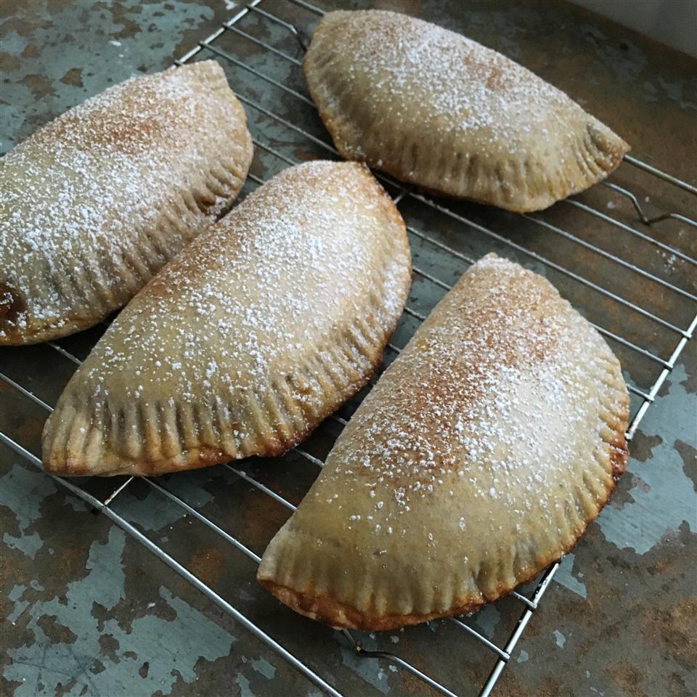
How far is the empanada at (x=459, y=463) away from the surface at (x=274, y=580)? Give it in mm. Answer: 73 millimeters.
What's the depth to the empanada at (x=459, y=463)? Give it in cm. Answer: 41.8 centimeters.
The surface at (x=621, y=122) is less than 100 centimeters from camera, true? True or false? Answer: True.
